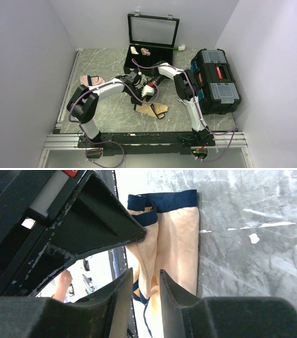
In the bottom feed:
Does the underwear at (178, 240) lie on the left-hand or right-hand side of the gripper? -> right
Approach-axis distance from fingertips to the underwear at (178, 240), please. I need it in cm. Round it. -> ~3 cm
